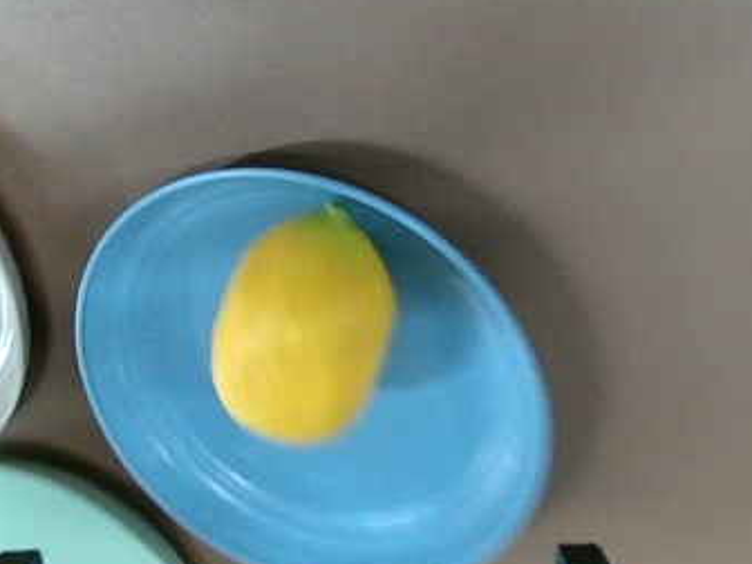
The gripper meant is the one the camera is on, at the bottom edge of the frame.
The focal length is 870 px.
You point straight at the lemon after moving 0.3 in left and 0.7 in up.
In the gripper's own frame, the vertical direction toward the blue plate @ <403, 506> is down.
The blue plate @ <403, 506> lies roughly 8.6 in from the fingertips.
